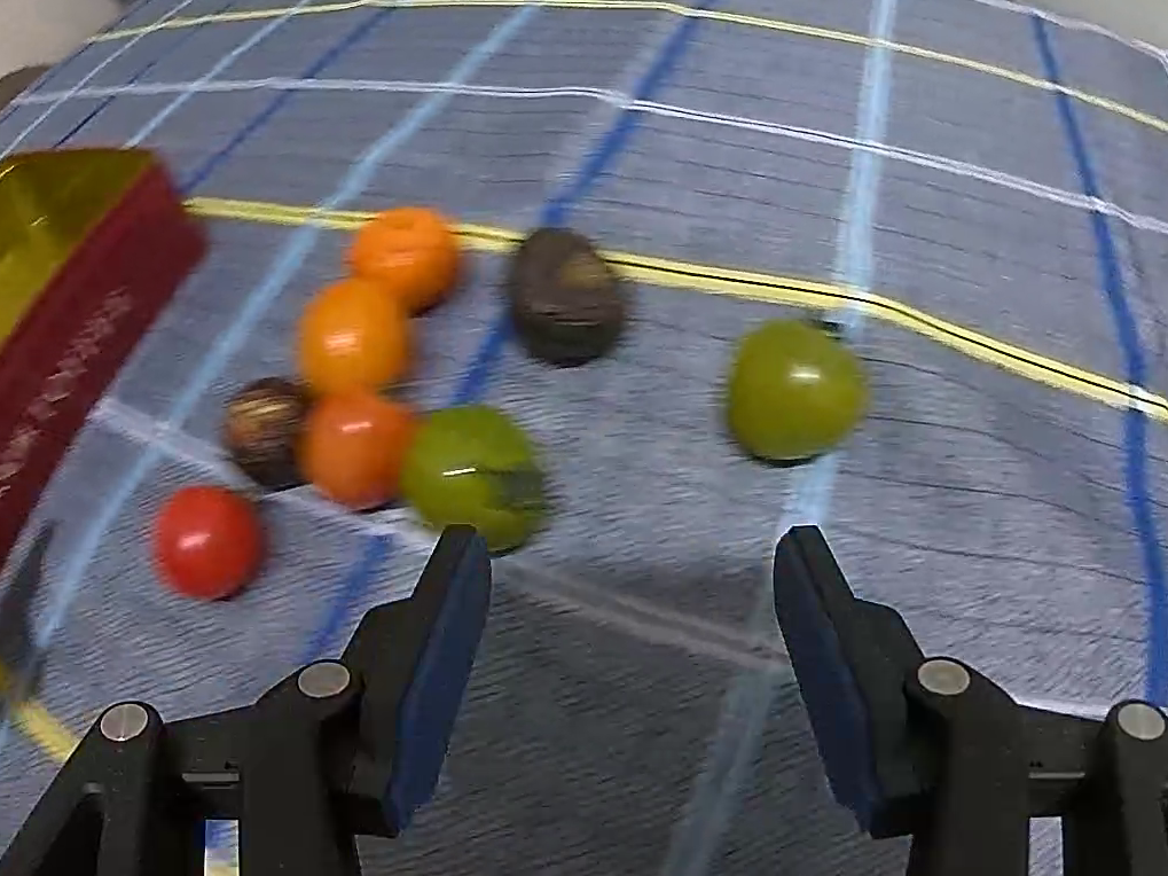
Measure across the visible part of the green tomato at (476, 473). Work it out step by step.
True span ≈ 3.5 cm
Edges: (410, 446), (548, 503)
Span in the image = √((548 - 410)² + (503 - 446)²) = 149 px
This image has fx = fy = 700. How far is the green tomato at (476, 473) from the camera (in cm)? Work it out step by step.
Distance = focal length · true span / span in the image = 700 · 3.5 / 149 = 16.4 cm
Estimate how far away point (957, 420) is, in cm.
18.7
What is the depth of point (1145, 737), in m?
0.056
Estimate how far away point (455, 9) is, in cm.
39.5
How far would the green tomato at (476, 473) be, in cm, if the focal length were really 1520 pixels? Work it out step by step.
Distance = focal length · true span / span in the image = 1520 · 3.5 / 149 = 35.7 cm
